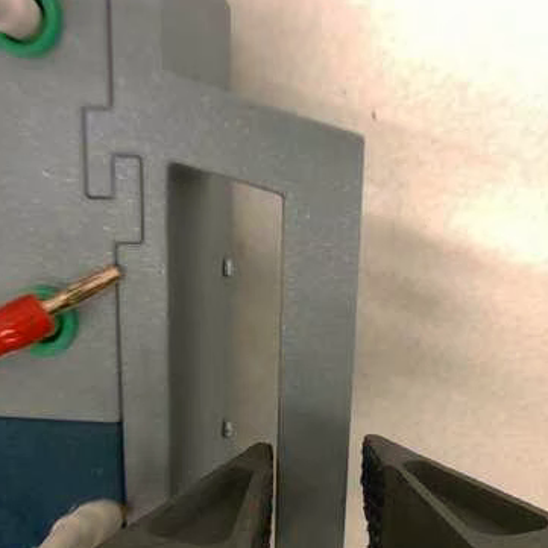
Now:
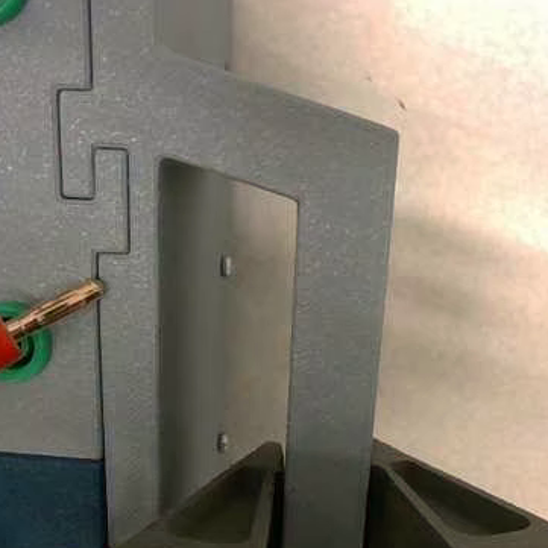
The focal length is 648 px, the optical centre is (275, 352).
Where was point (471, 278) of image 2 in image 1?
[444, 277]
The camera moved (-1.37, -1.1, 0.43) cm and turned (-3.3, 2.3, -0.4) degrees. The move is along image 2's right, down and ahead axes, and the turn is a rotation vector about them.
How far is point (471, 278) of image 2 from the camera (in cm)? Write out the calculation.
Same point in image 1: (444, 277)
Lens distortion: small
Corrected for the turn = (444, 277) rotated by (3.3, -2.3, 0.4) degrees = (418, 241)
Disparity in x = 418 - 471 = -53 px
Pixels from centre = 418 - 275 = 143 px
Depth = (focal length × move right - pixels from centre × move ahead) / disparity = (648 × (-1.37) - 143 × 0.43) / (-53) = (-887.76 - 61.49) / (-53) = -949.25 / (-53) = 17.9 cm
